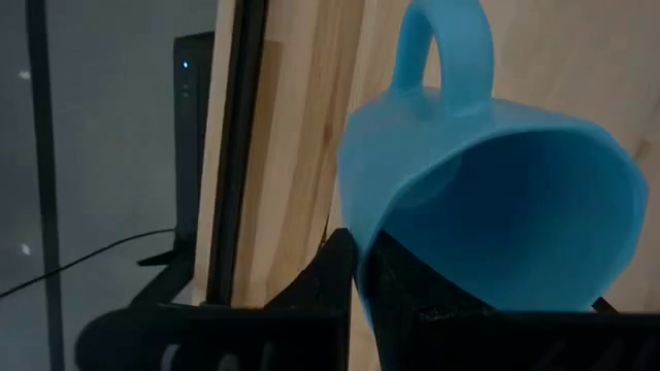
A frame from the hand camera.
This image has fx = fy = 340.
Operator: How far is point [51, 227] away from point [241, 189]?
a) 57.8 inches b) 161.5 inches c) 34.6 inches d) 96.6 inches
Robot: a
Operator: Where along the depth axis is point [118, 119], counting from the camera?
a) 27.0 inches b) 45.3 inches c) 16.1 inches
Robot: b
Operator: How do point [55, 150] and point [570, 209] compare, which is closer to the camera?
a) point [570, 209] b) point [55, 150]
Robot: a
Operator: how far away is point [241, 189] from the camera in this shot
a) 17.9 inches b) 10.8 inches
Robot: b
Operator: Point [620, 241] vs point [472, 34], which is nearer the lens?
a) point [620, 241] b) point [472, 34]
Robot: b
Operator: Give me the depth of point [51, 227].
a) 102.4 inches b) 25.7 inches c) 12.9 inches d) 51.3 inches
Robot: d
